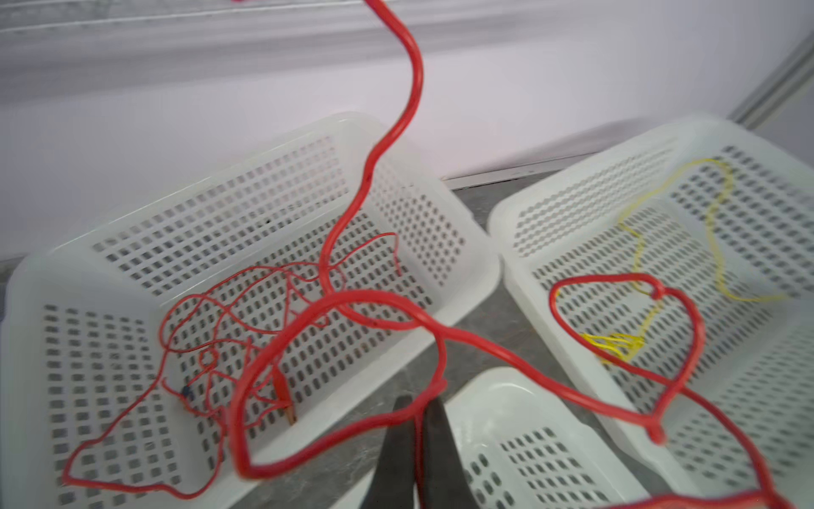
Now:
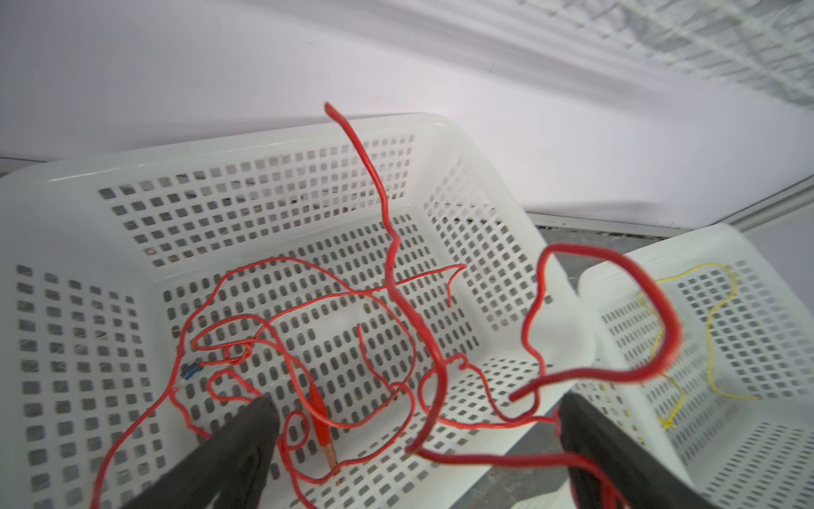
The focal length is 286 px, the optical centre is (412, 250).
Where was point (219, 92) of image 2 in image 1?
[172, 155]
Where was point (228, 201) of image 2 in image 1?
[190, 233]
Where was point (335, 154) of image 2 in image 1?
[263, 172]
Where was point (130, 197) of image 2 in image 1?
[115, 246]
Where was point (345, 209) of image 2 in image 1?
[296, 216]
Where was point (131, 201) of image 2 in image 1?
[117, 249]
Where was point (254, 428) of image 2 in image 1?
on the gripper
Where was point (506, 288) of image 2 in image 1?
[435, 243]
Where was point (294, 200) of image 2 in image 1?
[245, 220]
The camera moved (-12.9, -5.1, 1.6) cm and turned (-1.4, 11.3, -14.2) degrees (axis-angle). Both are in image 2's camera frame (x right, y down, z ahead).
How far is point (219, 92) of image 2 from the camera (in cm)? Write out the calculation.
Match in image 1: (172, 155)
Lens distortion: small, but non-square pixels can throw off triangulation
Depth ~ 24.7 cm
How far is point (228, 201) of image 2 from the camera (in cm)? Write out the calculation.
Match in image 1: (190, 233)
Lens distortion: small
Corrected for the turn = (190, 233) rotated by (1.4, -11.3, 14.2) degrees = (96, 149)
Disparity in x = 96 - 228 = -132 px
Pixels from centre = 96 - 412 = -316 px
Depth = (focal length * move right - pixels from centre * move ahead) / disparity = (286 * (-12.9) - (-316) * 1.6) / (-132) = (-3689.4 - (-505.6)) / (-132) = -3183.8 / (-132) = 24.1 cm
